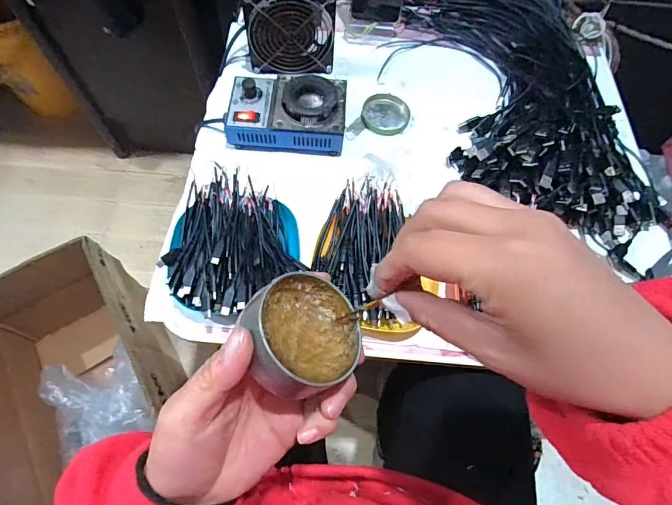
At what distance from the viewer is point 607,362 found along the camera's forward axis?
164mm

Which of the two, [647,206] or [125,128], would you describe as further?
[125,128]

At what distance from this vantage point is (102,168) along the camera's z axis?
1.123 meters

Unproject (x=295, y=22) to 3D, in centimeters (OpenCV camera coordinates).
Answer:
(-5.4, -30.8, 55.4)

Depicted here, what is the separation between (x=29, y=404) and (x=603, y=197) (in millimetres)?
987

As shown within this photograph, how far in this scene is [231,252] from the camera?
1.430ft

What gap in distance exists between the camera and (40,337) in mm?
915

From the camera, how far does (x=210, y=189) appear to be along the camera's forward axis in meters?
0.467

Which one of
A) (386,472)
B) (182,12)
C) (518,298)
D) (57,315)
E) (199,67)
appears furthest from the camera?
(57,315)

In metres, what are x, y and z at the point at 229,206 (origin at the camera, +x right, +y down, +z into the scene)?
(-0.119, -0.051, 0.462)

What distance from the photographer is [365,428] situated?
0.903 meters

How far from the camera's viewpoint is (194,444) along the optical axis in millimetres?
210

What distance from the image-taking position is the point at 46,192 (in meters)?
1.034

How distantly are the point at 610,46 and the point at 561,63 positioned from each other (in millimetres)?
150

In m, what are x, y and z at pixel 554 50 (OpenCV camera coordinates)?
(0.309, -0.285, 0.586)

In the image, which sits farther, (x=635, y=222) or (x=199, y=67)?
(x=199, y=67)

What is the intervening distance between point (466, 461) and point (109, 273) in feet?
2.212

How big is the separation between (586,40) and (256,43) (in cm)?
51.2

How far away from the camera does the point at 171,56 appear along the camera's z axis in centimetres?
82.2

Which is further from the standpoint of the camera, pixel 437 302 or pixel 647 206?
pixel 647 206

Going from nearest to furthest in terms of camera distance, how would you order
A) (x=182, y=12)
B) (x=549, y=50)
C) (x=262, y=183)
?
1. (x=262, y=183)
2. (x=549, y=50)
3. (x=182, y=12)

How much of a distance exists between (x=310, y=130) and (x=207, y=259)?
0.694 feet

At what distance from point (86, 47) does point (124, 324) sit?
1.880ft
